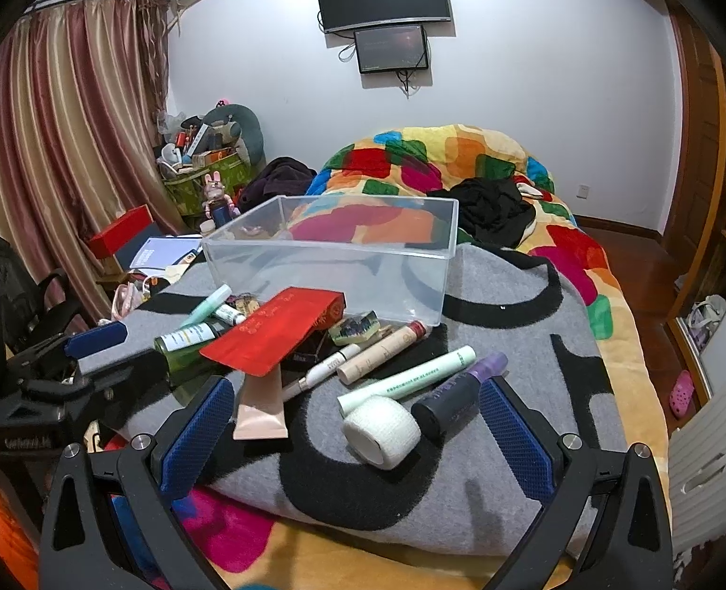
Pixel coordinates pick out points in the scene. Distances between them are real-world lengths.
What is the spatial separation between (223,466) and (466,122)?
6.153 ft

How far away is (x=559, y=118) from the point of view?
1.241m

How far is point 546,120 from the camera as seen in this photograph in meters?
1.283

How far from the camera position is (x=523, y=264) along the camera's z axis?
31.4 centimetres

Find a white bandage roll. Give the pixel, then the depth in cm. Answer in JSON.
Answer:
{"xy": [382, 430], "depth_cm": 13.3}

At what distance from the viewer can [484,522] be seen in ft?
0.369

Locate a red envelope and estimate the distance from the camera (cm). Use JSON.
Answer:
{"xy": [276, 336], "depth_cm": 19.1}

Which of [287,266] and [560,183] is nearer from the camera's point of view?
[287,266]

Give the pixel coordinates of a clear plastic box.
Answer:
[332,263]

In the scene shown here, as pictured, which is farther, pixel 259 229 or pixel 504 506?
pixel 259 229

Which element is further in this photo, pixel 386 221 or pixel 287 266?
pixel 386 221

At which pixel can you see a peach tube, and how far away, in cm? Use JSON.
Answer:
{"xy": [262, 404], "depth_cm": 17.0}

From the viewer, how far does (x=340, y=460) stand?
0.506 ft

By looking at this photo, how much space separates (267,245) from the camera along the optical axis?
25.7 centimetres

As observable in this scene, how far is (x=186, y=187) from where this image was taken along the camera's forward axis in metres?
1.600

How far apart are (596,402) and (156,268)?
3.482ft

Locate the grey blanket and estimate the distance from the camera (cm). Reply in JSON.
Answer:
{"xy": [503, 343], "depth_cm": 22.9}

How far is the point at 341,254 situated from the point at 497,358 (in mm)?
148

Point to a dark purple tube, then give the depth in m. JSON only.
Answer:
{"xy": [460, 393], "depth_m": 0.166}

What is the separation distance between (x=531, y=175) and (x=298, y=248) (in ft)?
3.118

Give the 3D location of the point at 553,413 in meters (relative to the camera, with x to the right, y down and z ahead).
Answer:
(0.136, 0.084, 0.163)

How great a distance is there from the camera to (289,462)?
153 millimetres

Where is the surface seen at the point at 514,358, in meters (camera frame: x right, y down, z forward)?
(0.124, 0.051, 0.213)
